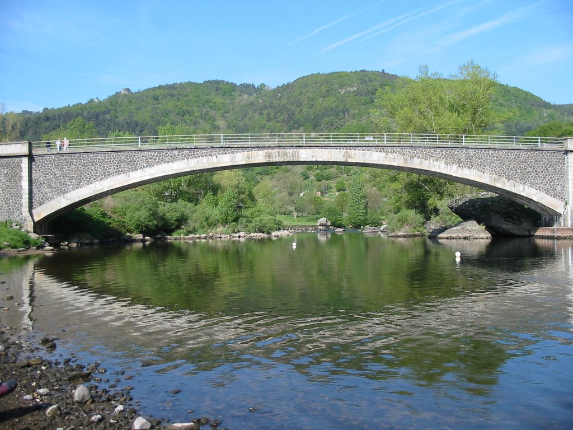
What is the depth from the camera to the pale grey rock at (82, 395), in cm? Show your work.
Edge pixels: (82, 384), (82, 403)
Physical size across the line of sight ≈ 23.9 cm
Size in the image = 403 − 384 = 19 px
Focal length ≈ 530 px
Depth = focal length × physical size / size in the image = 530 × 23.9 / 19 = 666.7 cm
